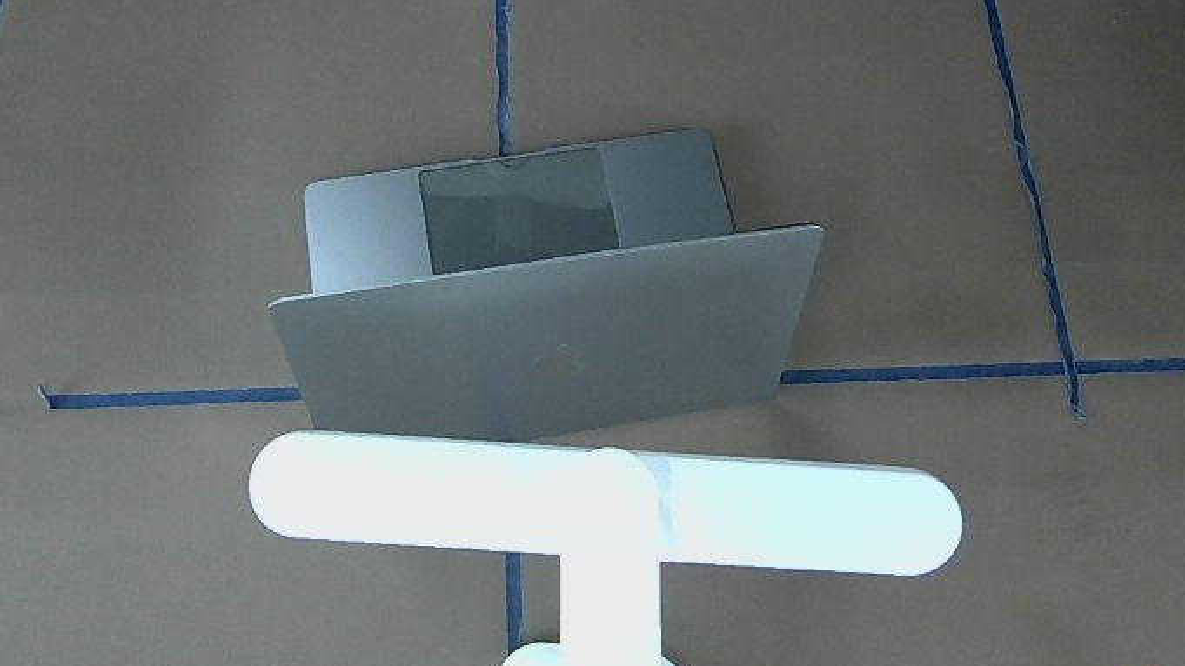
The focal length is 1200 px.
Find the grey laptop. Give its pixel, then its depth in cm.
(587, 289), 66.5 cm
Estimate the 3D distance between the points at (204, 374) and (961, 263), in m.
0.550
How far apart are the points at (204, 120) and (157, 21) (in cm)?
9.9
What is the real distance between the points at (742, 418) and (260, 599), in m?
0.341
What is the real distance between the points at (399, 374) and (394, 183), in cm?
22.6
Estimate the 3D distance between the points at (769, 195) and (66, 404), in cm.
52.0
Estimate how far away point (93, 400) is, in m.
0.818
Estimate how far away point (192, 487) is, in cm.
79.5
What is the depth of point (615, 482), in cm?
45.7
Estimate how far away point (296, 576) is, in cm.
77.8
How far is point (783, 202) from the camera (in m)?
0.905
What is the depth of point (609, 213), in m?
0.882
